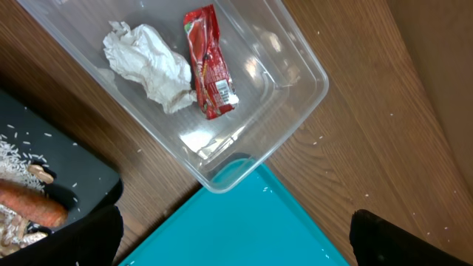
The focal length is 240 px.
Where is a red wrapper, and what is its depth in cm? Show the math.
Location: (217, 99)
Edges: (192, 66), (222, 58)
Size in pixels = √((222 - 192)² + (66 - 58)²) = 31 px
Real size ≈ 4.1 cm
Distance from the camera = focal length × real size / size in pixels = 240 × 4.1 / 31 = 31.7 cm
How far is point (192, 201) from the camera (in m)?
0.349
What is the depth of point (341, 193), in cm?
43.8
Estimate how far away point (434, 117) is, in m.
0.488
